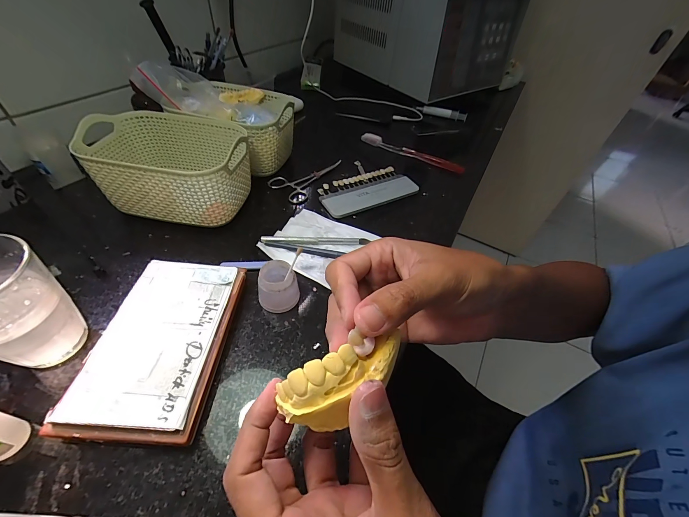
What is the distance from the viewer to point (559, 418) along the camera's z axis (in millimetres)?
282

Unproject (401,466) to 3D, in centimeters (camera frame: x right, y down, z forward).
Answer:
(2.3, 8.4, 11.8)

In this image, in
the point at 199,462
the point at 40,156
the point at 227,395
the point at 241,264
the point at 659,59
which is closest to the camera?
the point at 199,462

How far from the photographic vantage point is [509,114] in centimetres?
97.0

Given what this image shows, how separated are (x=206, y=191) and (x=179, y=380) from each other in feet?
0.615

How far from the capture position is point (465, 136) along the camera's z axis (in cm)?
65.3

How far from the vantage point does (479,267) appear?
6.88 inches

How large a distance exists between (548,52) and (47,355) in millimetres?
1238

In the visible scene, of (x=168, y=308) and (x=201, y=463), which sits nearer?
(x=201, y=463)

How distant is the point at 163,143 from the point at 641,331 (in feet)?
1.846

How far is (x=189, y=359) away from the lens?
229 millimetres

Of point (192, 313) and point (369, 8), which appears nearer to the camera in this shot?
point (192, 313)

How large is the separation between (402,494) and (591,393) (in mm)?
255

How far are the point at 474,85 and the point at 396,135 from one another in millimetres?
305

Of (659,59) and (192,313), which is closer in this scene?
(192,313)

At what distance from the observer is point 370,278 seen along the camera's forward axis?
19.4 centimetres

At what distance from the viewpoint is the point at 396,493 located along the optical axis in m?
0.114

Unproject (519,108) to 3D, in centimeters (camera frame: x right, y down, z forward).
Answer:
(60.2, -51.4, 100.5)

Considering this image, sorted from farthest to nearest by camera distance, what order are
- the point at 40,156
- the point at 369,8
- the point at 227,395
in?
1. the point at 369,8
2. the point at 40,156
3. the point at 227,395

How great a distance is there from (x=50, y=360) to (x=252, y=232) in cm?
20.8

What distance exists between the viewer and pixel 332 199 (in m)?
0.407

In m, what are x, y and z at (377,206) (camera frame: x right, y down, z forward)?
(0.046, -0.073, 0.408)

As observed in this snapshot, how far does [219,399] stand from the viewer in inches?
9.10
